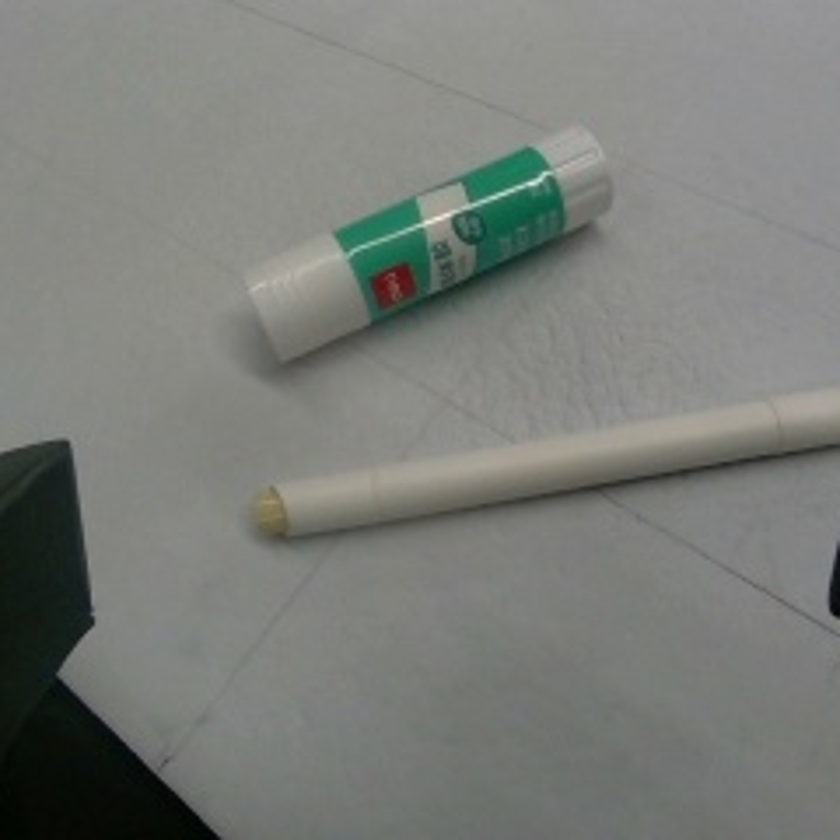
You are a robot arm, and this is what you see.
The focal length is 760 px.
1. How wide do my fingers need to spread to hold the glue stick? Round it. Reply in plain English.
Around 1 inch across.
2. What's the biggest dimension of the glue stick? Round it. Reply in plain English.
Maybe 4 inches.
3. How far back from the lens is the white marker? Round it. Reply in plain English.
Around 7 inches.
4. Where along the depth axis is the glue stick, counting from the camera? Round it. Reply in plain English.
7 inches.
